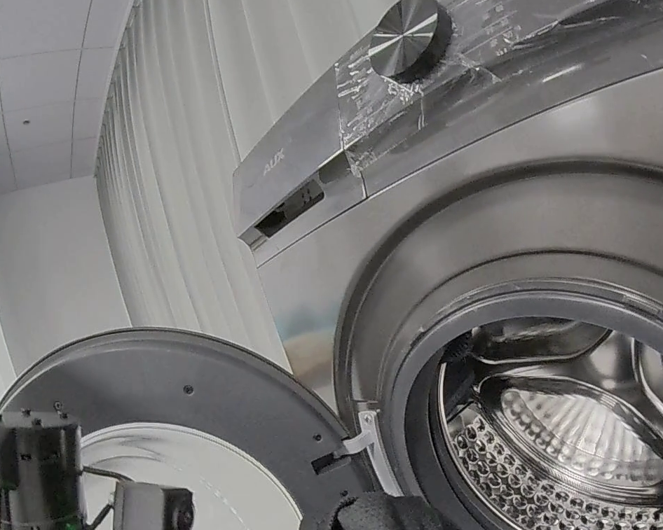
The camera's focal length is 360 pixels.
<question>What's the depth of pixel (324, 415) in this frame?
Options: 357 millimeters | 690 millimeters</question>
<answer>357 millimeters</answer>
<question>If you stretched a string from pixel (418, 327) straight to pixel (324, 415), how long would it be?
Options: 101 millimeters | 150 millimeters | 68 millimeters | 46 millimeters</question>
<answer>150 millimeters</answer>
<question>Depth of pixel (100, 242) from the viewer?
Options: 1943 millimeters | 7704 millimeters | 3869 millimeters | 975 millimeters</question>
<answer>3869 millimeters</answer>
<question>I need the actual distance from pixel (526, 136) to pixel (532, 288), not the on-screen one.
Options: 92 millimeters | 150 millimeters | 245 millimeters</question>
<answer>92 millimeters</answer>
